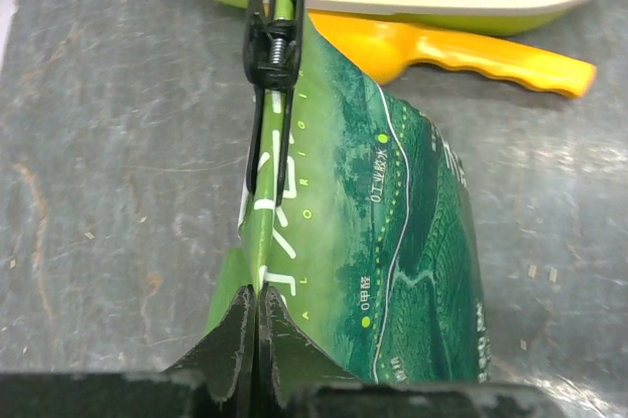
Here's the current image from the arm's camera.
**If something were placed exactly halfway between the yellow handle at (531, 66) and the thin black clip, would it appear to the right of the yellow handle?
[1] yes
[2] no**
[2]

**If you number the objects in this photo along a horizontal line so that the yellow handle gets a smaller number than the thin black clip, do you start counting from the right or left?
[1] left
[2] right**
[2]

